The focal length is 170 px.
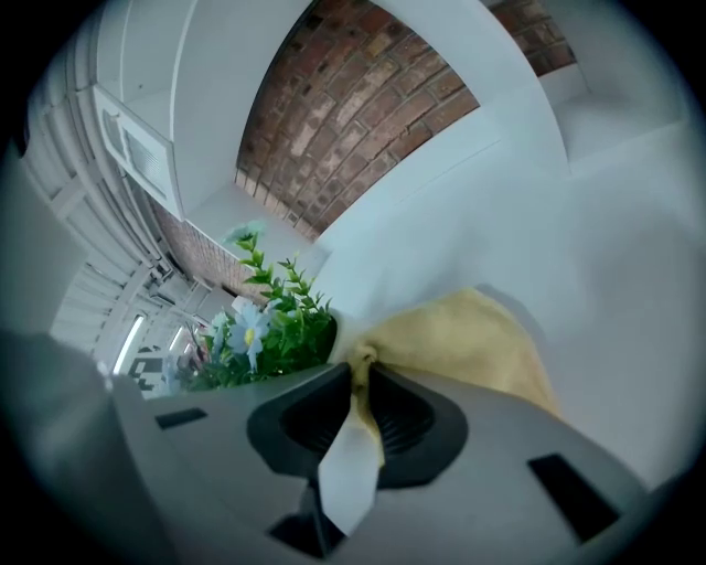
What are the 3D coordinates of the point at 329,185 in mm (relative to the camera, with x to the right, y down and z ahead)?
(-103, -331, 528)

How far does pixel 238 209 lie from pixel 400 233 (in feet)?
1.92

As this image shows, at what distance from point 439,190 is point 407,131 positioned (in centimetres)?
19.3

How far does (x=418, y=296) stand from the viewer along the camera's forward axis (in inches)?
9.36

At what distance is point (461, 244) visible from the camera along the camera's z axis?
0.22 metres

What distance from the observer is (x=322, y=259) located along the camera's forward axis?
69.2 cm

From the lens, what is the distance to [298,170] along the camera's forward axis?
0.50m

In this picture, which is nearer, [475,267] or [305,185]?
[475,267]

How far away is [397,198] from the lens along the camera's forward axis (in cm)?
42.1

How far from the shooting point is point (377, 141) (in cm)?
37.5

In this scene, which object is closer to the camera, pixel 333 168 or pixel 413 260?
pixel 413 260

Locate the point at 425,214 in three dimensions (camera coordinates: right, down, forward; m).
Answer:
(0.139, -0.139, 0.320)

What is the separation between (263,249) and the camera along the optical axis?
54.2 cm

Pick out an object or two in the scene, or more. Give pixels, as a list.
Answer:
- cloth (473, 342)

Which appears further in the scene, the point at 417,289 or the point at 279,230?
the point at 279,230

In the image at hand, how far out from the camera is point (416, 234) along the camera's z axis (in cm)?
31.5

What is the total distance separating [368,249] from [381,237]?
45mm

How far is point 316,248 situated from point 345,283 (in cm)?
33.4
